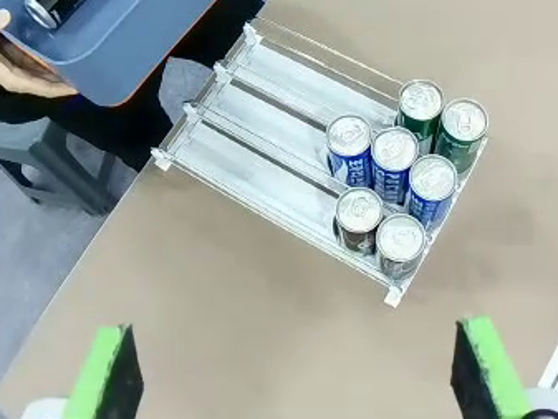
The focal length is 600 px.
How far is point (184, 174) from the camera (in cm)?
80.5
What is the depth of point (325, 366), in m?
0.689
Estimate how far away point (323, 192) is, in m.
0.768
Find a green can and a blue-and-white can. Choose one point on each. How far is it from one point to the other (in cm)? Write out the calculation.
Green can: at (466, 121), depth ≈ 63.7 cm
Blue-and-white can: at (432, 176), depth ≈ 61.7 cm
Gap across the image ≈ 7.3 cm
Depth gap = 63.7 - 61.7 = 2.0 cm
Total distance = √(gap across the image² + depth gap²) = √(7.3² + 2.0²) = 7.6 cm
